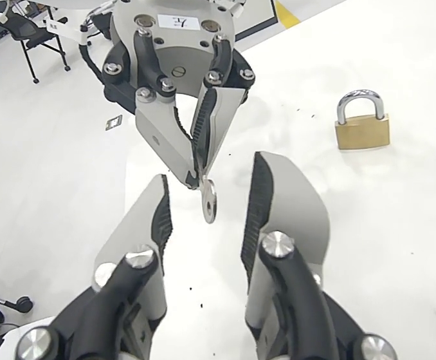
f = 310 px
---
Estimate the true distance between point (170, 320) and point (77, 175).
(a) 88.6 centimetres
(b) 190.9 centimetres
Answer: b
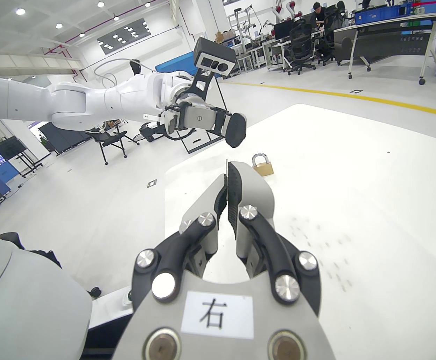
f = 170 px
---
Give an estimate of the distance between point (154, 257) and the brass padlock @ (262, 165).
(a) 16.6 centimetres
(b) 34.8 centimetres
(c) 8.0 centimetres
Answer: b
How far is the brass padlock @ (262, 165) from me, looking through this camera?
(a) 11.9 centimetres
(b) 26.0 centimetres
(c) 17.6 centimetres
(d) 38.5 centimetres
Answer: d
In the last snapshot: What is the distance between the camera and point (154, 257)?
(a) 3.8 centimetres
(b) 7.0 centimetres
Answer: b
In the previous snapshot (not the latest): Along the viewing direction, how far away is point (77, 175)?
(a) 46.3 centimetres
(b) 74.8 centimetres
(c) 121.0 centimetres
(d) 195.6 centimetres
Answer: d
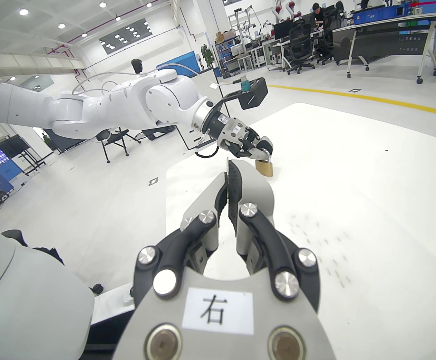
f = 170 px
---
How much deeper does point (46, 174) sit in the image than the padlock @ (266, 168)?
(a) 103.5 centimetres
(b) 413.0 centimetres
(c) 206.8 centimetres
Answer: b
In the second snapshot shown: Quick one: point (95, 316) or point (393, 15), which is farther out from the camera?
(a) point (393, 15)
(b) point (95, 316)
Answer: a
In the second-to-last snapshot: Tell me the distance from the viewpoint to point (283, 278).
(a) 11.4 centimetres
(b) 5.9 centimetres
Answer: b
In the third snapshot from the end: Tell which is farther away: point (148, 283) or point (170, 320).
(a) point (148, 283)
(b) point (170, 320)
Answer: b
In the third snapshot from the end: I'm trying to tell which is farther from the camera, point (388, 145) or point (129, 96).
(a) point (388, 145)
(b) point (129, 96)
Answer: a
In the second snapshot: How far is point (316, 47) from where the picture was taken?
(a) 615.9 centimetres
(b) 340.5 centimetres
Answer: b
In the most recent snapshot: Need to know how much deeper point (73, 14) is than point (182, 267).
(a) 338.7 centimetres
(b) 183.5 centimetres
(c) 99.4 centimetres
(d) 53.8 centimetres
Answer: a
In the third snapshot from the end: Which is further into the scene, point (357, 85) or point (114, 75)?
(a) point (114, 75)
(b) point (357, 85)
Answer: b
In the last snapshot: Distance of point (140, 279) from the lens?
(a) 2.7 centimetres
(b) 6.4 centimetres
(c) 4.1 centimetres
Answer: b
